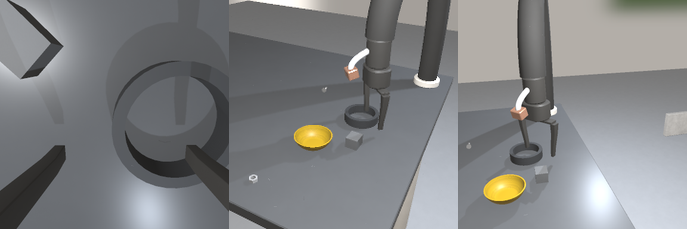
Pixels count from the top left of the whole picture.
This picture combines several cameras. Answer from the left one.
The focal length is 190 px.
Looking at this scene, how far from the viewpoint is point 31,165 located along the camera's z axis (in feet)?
0.563

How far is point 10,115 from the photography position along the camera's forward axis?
160mm

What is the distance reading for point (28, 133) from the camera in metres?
0.164

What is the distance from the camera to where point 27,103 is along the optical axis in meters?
0.157

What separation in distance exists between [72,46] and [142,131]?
8.6 cm

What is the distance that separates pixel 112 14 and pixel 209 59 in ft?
0.261

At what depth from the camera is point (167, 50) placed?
0.466 feet

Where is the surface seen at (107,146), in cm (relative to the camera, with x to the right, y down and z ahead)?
(-0.6, 2.7, 16.5)

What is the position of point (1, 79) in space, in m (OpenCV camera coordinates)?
(-0.088, -0.027, 0.152)

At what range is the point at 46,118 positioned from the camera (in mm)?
160

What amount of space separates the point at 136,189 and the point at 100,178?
0.036 m

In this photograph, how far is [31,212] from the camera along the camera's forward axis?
18.6cm

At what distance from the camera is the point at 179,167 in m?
0.156

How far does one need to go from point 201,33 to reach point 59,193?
0.590 ft

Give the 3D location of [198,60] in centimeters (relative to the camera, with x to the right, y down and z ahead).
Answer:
(6.4, -4.1, 14.3)

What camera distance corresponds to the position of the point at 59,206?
183 millimetres
